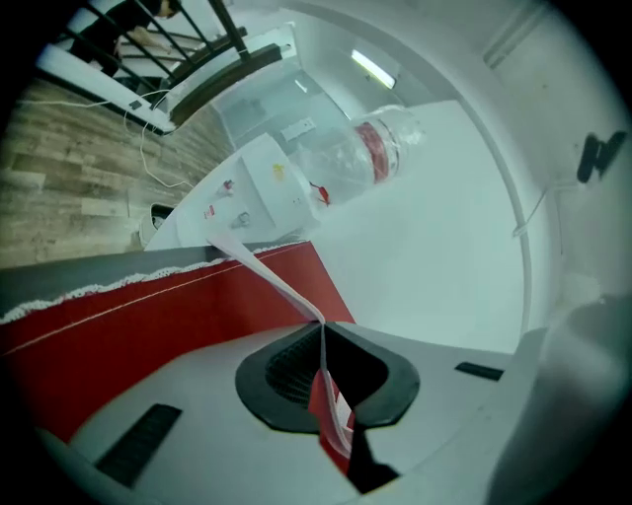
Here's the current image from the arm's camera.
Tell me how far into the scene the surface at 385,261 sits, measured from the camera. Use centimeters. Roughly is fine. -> Somewhere near 64 centimeters.
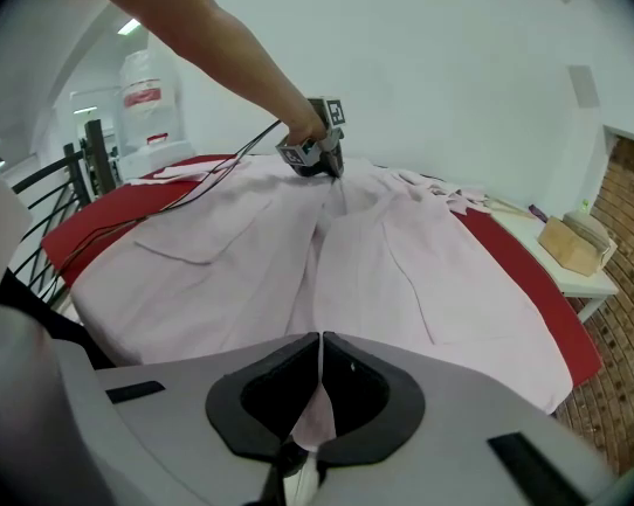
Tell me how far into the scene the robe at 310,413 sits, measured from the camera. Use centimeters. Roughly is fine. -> Somewhere near 9 centimeters.
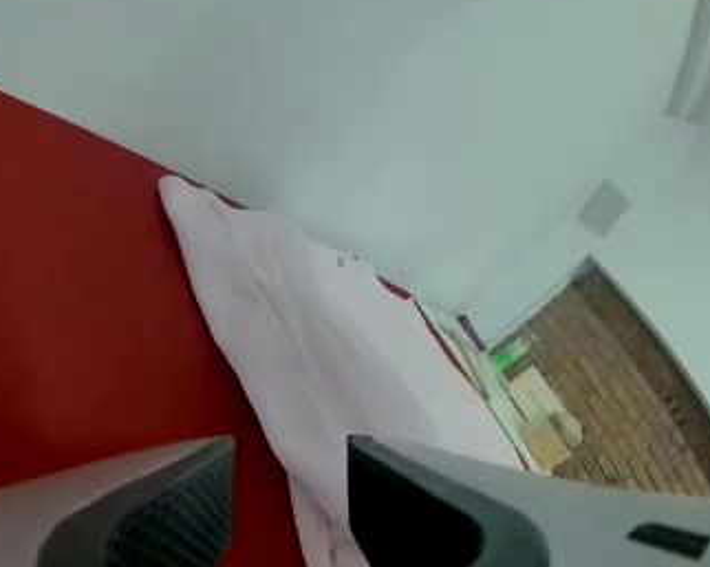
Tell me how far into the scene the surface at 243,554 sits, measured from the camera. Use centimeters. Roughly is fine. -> Somewhere near 11 centimeters.
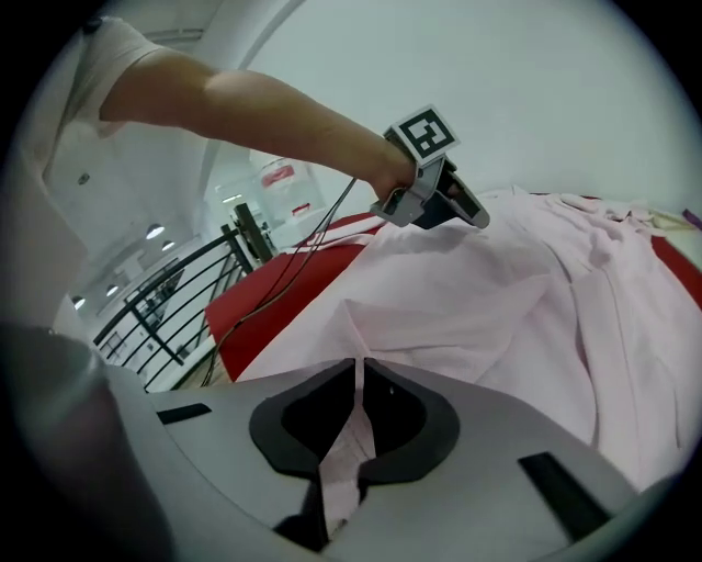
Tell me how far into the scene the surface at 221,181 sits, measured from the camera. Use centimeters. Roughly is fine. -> Somewhere near 286 centimeters.
